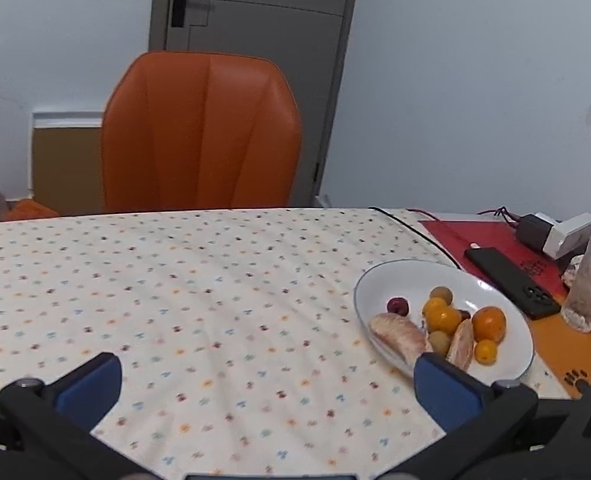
(1) How long would a straight line from the spot at column 575, row 206 to the spot at column 124, row 28 be (meters)? No need to be exact. Number only.
Solution: 1.75
(2) Which is closer: the spot at column 68, row 15, the spot at column 575, row 206?
Solution: spot at column 575, row 206
(3) The spot at column 152, row 195 is how far from the spot at column 543, row 193 (meters)? No need to be exact. Number only.
Solution: 1.00
(4) which is deeper the spot at column 0, row 307 or the spot at column 124, row 28
Solution: spot at column 124, row 28
